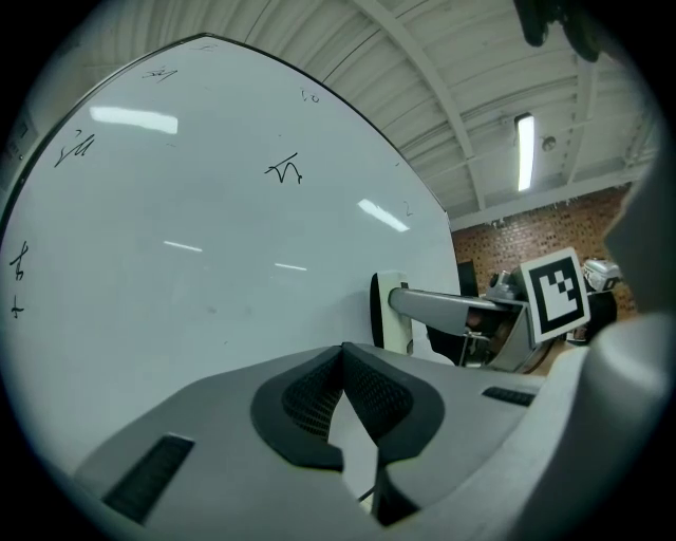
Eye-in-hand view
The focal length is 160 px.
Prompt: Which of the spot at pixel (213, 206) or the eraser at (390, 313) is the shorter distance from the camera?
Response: spot at pixel (213, 206)

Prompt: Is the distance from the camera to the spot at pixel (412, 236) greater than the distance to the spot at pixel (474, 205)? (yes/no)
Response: no

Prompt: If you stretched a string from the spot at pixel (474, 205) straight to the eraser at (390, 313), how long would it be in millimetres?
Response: 3131

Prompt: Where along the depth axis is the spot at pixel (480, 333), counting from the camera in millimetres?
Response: 114

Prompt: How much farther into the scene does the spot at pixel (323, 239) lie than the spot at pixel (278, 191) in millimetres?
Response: 30

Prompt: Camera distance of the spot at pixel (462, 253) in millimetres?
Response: 2137

